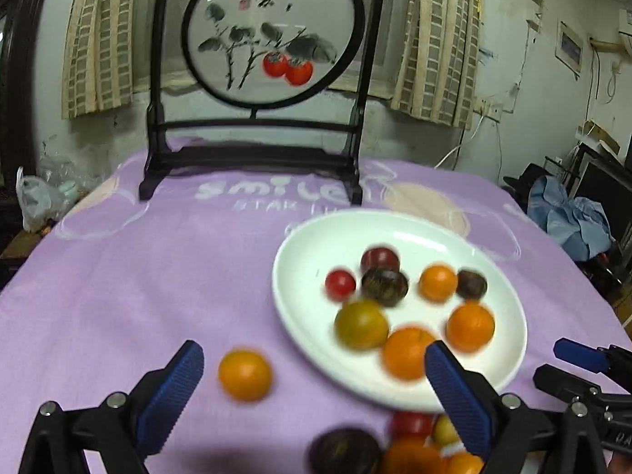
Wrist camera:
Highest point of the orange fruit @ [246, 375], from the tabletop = 1.2 inches
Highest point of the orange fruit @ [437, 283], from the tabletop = 1.4 inches
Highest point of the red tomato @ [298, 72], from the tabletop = 7.5 inches
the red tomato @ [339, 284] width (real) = 1.0 inches
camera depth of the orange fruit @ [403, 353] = 7.1 inches
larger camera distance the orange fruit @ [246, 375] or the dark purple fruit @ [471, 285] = the dark purple fruit
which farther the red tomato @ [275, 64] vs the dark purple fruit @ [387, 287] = the red tomato
